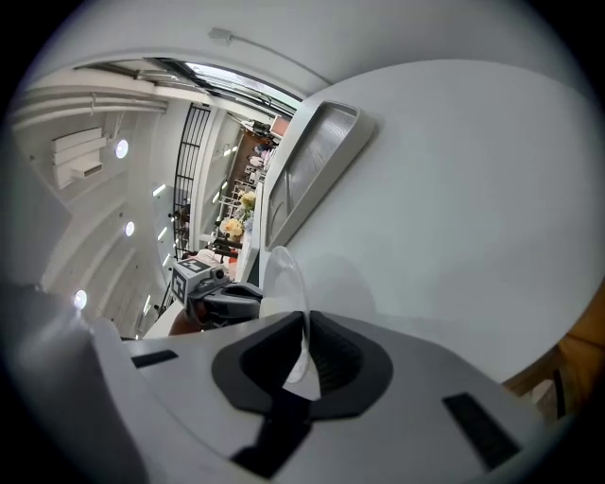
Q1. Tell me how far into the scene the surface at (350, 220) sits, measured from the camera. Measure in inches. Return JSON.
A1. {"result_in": 6.1}

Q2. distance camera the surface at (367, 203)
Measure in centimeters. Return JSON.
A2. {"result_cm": 13.8}

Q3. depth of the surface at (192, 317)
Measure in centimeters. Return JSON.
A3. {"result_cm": 20.9}

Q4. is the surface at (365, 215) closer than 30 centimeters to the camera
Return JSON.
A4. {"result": true}

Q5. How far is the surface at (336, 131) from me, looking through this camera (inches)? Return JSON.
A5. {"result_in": 8.1}

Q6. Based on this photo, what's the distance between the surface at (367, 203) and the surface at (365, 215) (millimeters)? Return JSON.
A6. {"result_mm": 12}

